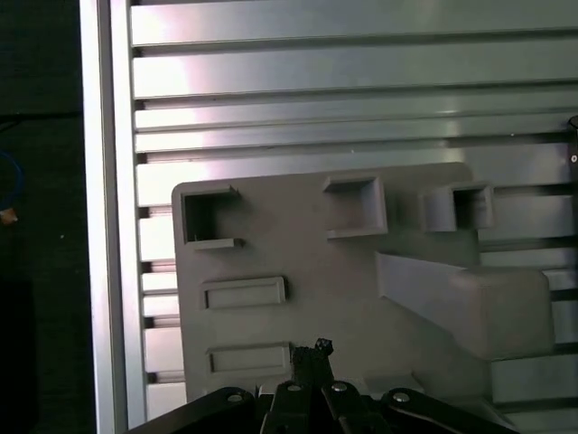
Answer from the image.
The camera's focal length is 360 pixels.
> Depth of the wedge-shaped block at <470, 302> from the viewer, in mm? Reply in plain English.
Along the camera's viewing axis, the wedge-shaped block at <470, 302> is 120 millimeters out.
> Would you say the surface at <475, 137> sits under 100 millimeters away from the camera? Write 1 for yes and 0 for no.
0
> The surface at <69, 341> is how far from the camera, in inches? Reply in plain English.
In this image, the depth of the surface at <69, 341> is roughly 41.9 inches.
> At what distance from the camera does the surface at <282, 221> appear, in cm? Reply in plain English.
The surface at <282, 221> is at a depth of 25.5 centimeters.
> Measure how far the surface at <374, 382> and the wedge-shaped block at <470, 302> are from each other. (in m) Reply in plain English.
Straight-line distance, the surface at <374, 382> to the wedge-shaped block at <470, 302>: 0.152 meters.
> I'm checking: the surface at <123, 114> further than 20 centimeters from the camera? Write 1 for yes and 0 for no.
1
